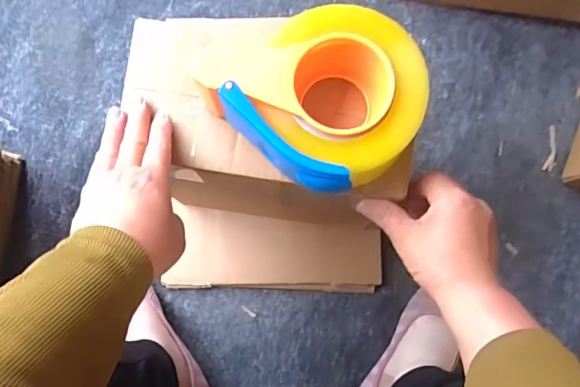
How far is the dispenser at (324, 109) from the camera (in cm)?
36.8
